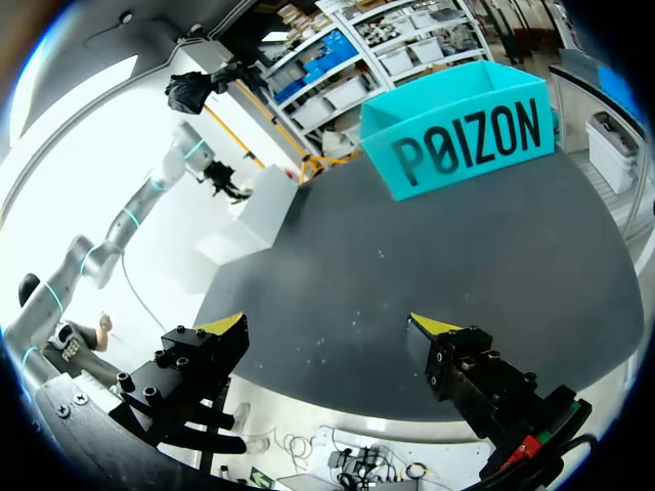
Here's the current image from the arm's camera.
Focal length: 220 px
the teal cardboard box at x=461, y=143 camera depth: 29.5 centimeters.
the white shoebox at x=261, y=210 behind the point at x=424, y=94 (depth): 19.7 centimeters.
viewer distance to the point at x=248, y=72: 151.7 centimeters.
